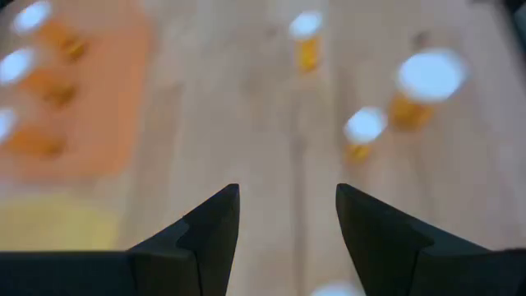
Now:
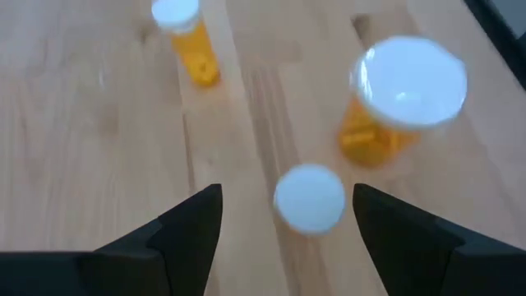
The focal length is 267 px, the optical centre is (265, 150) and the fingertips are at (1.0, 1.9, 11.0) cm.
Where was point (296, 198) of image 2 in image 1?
[355, 127]
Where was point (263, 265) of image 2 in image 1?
[328, 171]
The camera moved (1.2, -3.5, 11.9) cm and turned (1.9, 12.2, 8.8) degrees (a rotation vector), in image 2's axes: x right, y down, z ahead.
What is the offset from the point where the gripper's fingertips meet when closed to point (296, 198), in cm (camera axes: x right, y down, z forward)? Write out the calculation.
In image 1: (355, 127)
Lens distortion: small
Without the rotation = (355, 127) rotated by (-1.9, -12.2, -8.8) degrees = (292, 128)
Disparity in y = 128 − 198 = -70 px
Pixels from centre = 128 − 150 = -22 px
Depth = (focal length × move down − pixels from centre × move ahead) / disparity = (267 × (-3.5) − (-22) × 11.9) / (-70) = (-934.5 − (-261.8)) / (-70) = -672.7 / (-70) = 9.6 cm
Right of the camera = (x − centre x) × depth / focal length = (296 − 265) × 9.6 / 267 = 1.1 cm
Down from the camera = (y − centre y) × depth / focal length = (198 − 150) × 9.6 / 267 = 1.7 cm
Offset = (right, down, depth) − fingertips = (1.1, 1.7, 9.6) − (1.0, 1.9, 11.0) = (0.1, -0.2, -1.4) cm
Would closing now pinch that exact spot? yes
